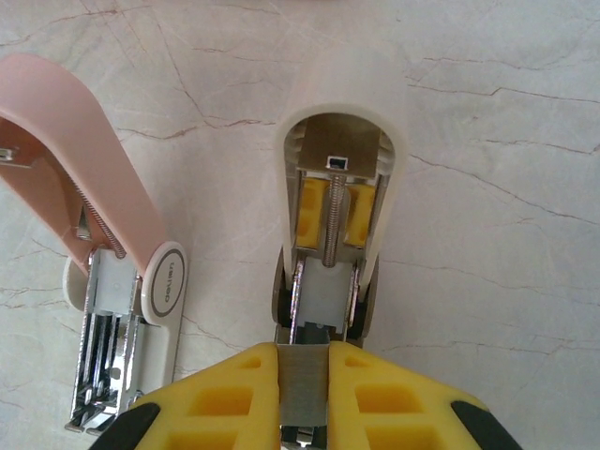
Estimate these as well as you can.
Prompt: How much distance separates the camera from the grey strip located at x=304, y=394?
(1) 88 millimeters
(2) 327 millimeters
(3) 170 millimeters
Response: 1

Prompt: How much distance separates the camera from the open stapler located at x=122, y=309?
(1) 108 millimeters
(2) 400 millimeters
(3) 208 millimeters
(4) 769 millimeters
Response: 1

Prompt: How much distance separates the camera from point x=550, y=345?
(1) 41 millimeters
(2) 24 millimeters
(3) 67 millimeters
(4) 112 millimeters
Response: 4

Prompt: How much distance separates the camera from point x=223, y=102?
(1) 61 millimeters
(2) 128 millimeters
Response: 2

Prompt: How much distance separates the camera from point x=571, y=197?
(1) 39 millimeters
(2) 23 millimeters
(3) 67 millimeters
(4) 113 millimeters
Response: 4

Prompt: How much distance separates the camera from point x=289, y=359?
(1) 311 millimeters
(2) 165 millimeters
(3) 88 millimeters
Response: 3

